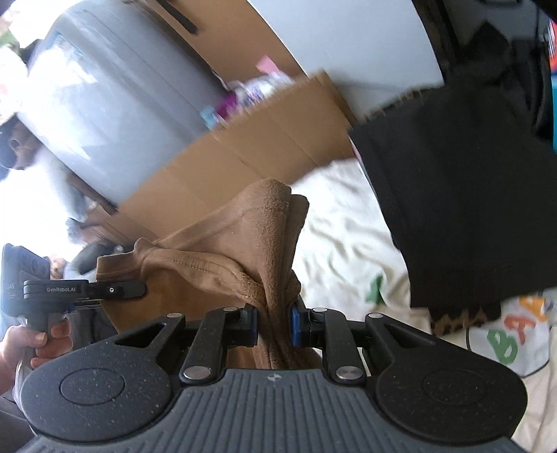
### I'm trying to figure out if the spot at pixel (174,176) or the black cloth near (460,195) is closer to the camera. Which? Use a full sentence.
For the spot at pixel (174,176) versus the black cloth near (460,195), closer to the camera is the black cloth near (460,195).

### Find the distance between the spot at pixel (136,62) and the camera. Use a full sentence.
Along the camera's viewing axis, the spot at pixel (136,62) is 49.5 cm out.

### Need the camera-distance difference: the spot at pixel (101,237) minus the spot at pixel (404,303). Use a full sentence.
The front-to-back separation from the spot at pixel (404,303) back to the spot at pixel (101,237) is 57.4 cm.

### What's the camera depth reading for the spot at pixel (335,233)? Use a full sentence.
The spot at pixel (335,233) has a depth from the camera of 43.4 cm.

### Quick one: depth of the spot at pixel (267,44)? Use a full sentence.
Seen from the camera, the spot at pixel (267,44) lies at a depth of 60.3 cm.

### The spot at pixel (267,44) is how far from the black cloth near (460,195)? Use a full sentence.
The estimated distance from the spot at pixel (267,44) to the black cloth near (460,195) is 67.1 cm.

